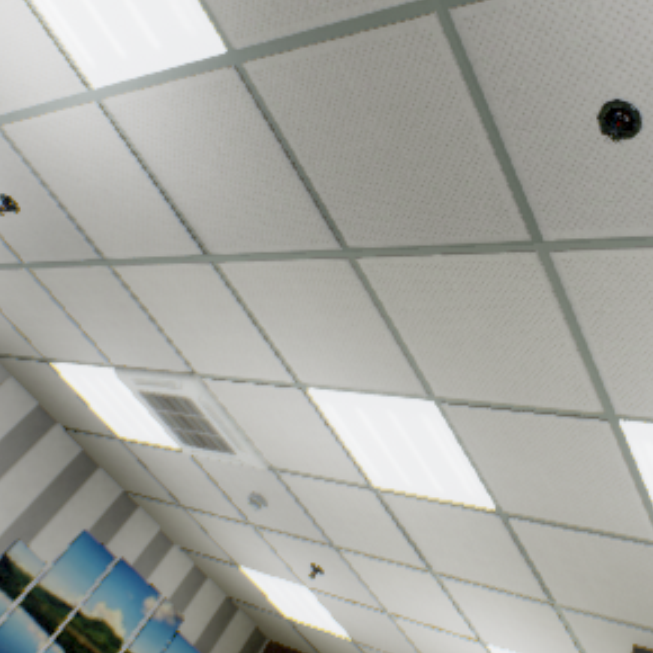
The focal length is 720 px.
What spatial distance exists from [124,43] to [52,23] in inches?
16.4

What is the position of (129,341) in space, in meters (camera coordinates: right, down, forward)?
(-1.30, 0.04, 5.51)

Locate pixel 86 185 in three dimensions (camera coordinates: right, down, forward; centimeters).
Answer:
(-126, -81, 425)

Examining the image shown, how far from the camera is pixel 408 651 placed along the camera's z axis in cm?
734

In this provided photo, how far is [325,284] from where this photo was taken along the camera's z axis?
3666 millimetres

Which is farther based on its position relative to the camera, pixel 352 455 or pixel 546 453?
pixel 352 455

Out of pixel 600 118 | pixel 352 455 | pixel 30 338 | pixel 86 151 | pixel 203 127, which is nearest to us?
pixel 600 118

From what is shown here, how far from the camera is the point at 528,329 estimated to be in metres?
3.06

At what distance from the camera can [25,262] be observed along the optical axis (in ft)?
17.9

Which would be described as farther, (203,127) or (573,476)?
(573,476)

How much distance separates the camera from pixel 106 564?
838 cm

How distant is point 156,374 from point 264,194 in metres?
2.53

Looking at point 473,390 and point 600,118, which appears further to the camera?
point 473,390

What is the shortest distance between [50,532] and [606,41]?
7410 millimetres

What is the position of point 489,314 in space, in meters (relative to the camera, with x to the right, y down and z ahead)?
(0.73, -0.06, 3.12)

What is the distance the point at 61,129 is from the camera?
3.97 m

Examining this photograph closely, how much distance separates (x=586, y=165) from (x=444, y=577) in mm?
4046

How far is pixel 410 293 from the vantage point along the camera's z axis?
10.9 ft

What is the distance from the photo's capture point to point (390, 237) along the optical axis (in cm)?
313

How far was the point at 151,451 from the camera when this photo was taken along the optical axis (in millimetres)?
7023

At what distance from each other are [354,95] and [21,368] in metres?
5.46

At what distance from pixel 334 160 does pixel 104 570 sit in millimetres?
6541

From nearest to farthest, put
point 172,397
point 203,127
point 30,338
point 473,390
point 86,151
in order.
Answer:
point 203,127
point 473,390
point 86,151
point 172,397
point 30,338
